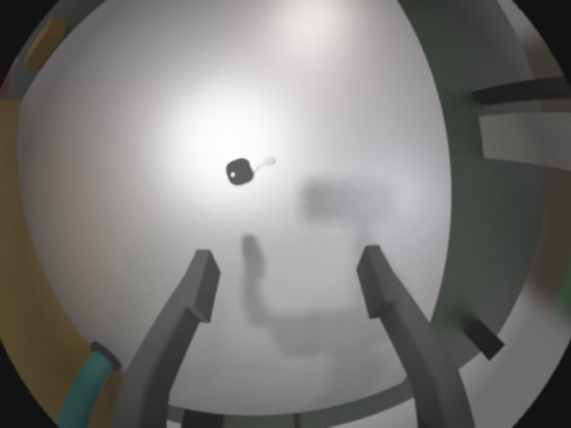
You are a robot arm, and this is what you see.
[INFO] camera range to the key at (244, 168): 150 mm
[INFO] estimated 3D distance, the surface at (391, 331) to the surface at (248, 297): 146 mm
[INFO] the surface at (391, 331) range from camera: 73 mm
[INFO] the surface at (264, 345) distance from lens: 206 mm
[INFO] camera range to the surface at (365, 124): 147 mm
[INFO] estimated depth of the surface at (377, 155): 155 mm
